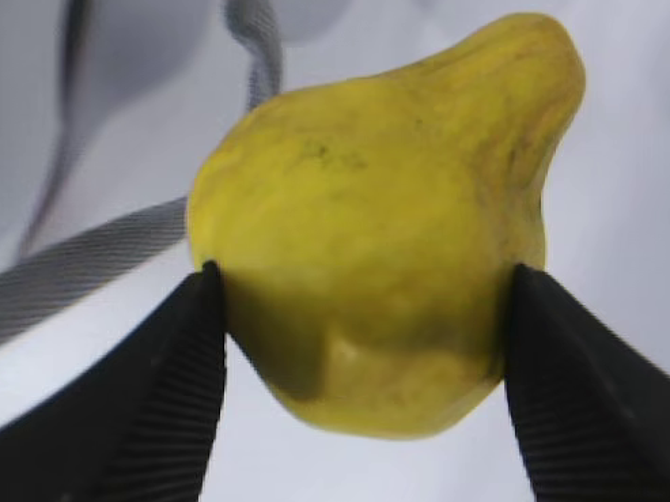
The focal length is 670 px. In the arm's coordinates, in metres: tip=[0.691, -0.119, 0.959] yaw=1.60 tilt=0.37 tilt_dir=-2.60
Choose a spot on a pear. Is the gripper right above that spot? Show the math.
Pear: pixel (381, 227)
Where the gripper would land: (364, 315)
Gap right in the picture ≈ 0.005 m
Gap up in the picture ≈ 0.019 m
Picture right, in the arm's axes = (cos(yaw), sin(yaw)) = (cos(1.60), sin(1.60)) = (-0.029, 1.000)
Picture up, in the arm's axes = (-sin(yaw), cos(yaw)) = (-1.000, -0.029)
Move = gap right × picture right + gap up × picture up = 0.005 × (-0.029, 1.000) + 0.019 × (-1.000, -0.029) = (-0.019, 0.004) m
Target = tip + move = (0.691, -0.119) + (-0.019, 0.004) = (0.672, -0.115) m
Distance to move = √((-0.019)² + 0.004²) = 0.019 m
Lined up (within 0.02 m)? 0.019 < 0.02, so yes
